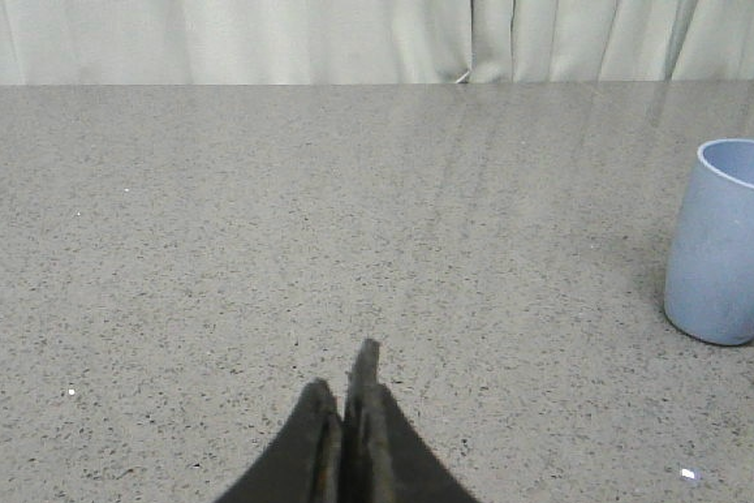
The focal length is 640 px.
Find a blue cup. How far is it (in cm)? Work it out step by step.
Location: (718, 267)
Edge pixels: (716, 141), (716, 343)
Span in pixels = 343 − 141 = 202 px
Real span ≈ 11.8 cm
Distance = focal length × real span / span in pixels = 640 × 11.8 / 202 = 37.4 cm
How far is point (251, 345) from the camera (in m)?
0.370
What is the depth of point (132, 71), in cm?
74.0
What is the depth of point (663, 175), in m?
0.598
